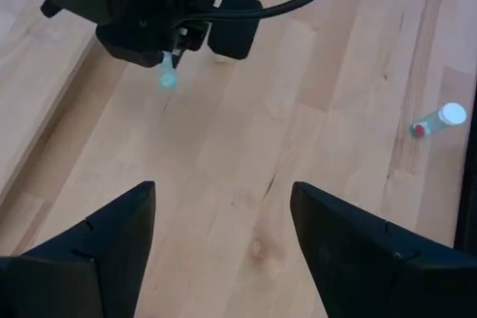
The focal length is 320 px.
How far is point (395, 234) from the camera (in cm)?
6.9
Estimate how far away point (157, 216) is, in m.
0.381
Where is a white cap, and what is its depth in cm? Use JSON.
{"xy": [453, 113], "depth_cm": 36.0}
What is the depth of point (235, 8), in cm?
28.4
